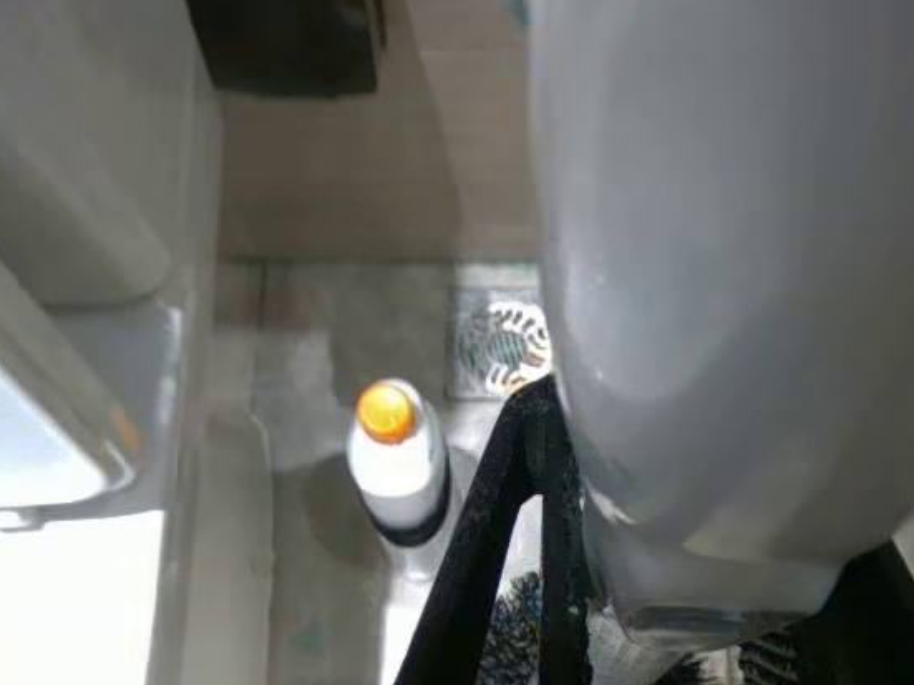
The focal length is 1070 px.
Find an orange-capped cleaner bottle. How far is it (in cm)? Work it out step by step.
Position in the image: (397, 465)
Edge pixels: (349, 467), (448, 457)
Apparent size = sqrt((448 - 349)**2 + (467 - 457)**2) = 100 px
Physical size ~ 5.9 cm
Depth = focal length * physical size / apparent size = 1070 * 5.9 / 100 = 63.1 cm
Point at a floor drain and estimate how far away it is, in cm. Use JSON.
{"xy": [503, 344], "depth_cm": 91.9}
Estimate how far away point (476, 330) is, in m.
0.923
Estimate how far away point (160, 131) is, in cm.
43.1
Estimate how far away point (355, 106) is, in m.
0.730
